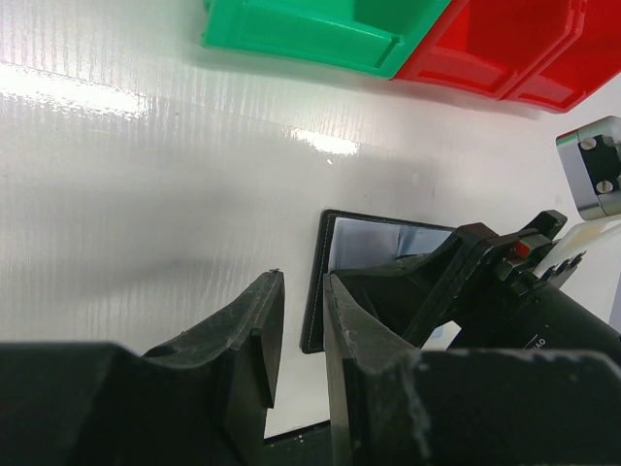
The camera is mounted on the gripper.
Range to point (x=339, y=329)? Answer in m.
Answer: 0.087 m from the camera.
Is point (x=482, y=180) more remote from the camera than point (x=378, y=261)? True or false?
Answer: true
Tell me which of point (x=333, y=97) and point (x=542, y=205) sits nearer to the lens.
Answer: That would be point (x=333, y=97).
